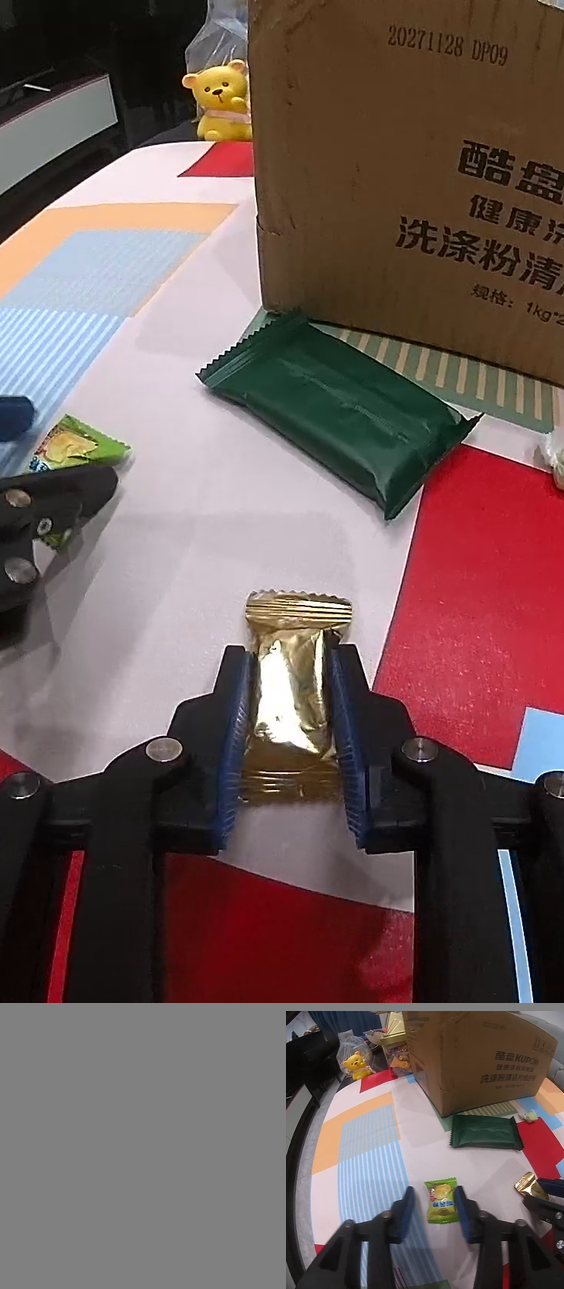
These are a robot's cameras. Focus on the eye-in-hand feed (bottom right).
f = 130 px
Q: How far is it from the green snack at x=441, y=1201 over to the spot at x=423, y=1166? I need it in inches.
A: 2 inches
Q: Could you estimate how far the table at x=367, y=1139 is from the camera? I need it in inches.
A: 7 inches
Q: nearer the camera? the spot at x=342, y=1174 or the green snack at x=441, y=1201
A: The green snack at x=441, y=1201
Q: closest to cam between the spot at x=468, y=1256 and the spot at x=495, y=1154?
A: The spot at x=468, y=1256
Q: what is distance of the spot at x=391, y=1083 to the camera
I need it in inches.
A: 10 inches
